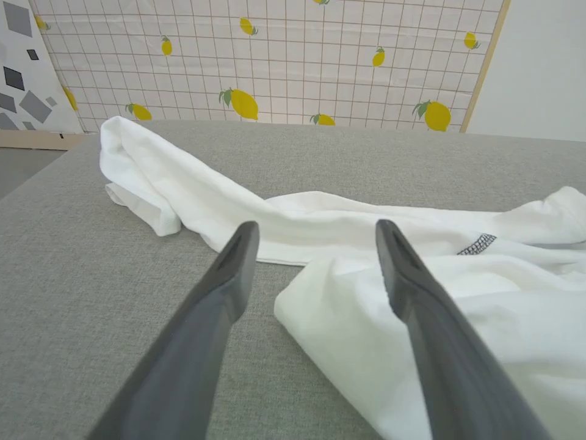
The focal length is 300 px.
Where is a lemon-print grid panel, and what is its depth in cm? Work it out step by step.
Pixel: (282, 62)
Edges: (54, 65), (484, 65)
Span in the image = 484 - 54 = 430 px
Actual span ~ 125.3 cm
Distance = focal length * actual span / span in the image = 300 * 125.3 / 430 = 87.4 cm
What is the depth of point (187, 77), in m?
0.883
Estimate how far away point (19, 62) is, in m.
0.877
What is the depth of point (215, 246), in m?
0.228
